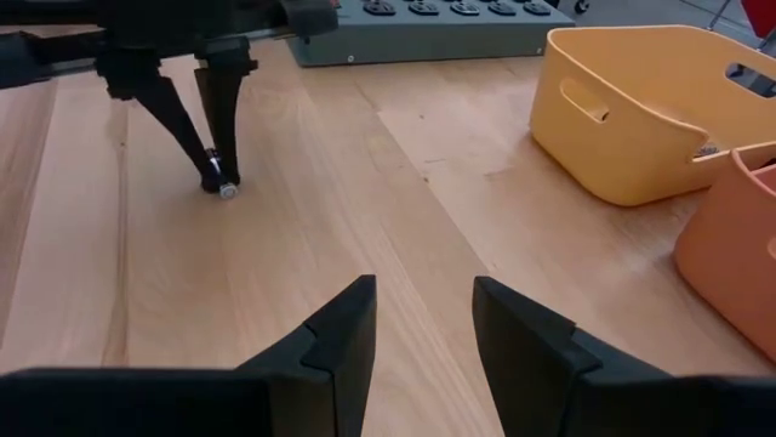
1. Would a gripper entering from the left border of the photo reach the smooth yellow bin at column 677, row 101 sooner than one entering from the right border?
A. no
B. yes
A
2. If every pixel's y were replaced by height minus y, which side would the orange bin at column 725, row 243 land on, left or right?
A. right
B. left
A
